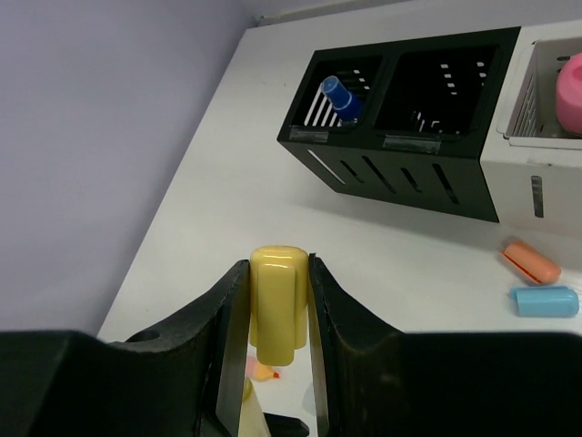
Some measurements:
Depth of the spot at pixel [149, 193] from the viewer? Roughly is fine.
67 cm

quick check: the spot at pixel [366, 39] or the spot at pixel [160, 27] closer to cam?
the spot at pixel [366, 39]

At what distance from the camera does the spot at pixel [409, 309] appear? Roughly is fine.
35 cm

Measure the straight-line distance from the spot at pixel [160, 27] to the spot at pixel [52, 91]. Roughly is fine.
21 cm

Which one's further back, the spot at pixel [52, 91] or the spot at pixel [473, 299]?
the spot at pixel [52, 91]

